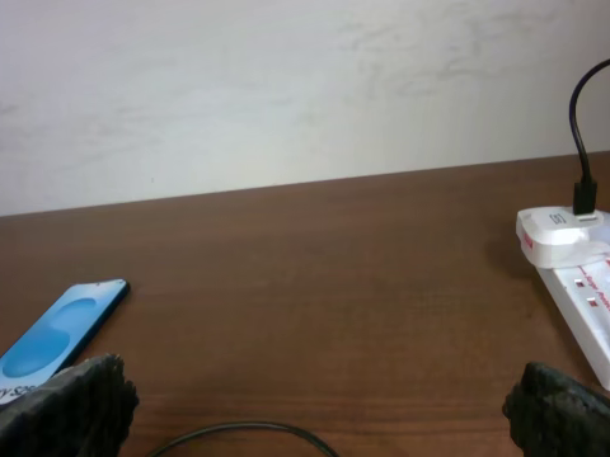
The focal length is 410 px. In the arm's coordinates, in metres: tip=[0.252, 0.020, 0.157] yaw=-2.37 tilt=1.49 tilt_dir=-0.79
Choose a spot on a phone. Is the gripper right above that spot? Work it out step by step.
Phone: pixel (52, 343)
Going straight down, the gripper lands: below the picture
Offset right in the picture ~ -0.280 m
Offset up in the picture ~ 0.208 m
Picture right, in the arm's axes = (cos(yaw), sin(yaw)) = (cos(-2.37), sin(-2.37)) = (-0.717, -0.697)
Picture up, in the arm's axes = (-sin(yaw), cos(yaw)) = (0.697, -0.717)
Move = offset right * picture right + offset up * picture up = -0.280 * (-0.717, -0.697) + 0.208 * (0.697, -0.717) = (0.346, 0.046) m
Target = tip + move = (0.252, 0.020) + (0.346, 0.046) = (0.598, 0.066) m
Length of the move = sqrt(0.346**2 + 0.046**2) = 0.349 m
Lined up (within 0.02 m)? 0.349 >= 0.02, so no
